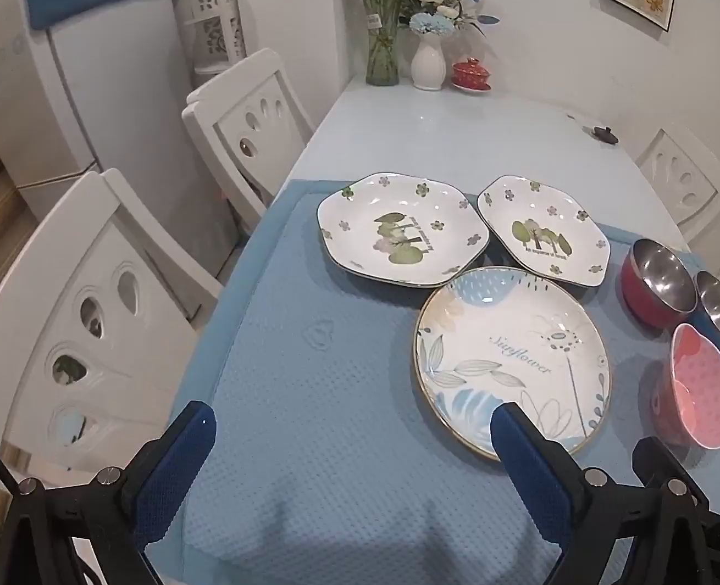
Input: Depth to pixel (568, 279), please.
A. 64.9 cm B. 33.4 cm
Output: B. 33.4 cm
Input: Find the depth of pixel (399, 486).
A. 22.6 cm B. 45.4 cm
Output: A. 22.6 cm
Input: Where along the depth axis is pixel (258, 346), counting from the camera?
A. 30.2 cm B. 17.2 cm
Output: A. 30.2 cm
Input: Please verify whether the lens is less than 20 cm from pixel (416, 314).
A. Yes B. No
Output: B. No
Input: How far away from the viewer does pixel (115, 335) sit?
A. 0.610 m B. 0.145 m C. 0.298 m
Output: C. 0.298 m
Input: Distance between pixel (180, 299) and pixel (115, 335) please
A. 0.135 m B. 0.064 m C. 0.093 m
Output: A. 0.135 m
